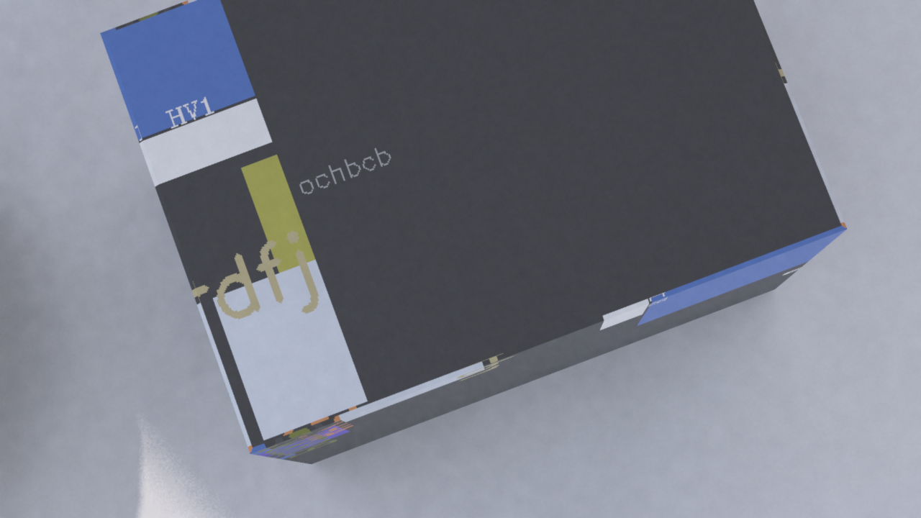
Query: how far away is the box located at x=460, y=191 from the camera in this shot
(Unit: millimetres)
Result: 318
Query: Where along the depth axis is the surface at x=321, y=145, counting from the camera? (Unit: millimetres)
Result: 319
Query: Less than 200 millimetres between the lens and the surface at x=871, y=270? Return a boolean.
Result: False
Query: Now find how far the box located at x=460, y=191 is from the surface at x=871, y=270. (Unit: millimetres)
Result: 127
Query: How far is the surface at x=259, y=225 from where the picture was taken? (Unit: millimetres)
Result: 318
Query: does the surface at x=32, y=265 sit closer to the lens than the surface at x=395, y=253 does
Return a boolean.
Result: False
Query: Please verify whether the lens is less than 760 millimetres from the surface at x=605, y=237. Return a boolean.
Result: True
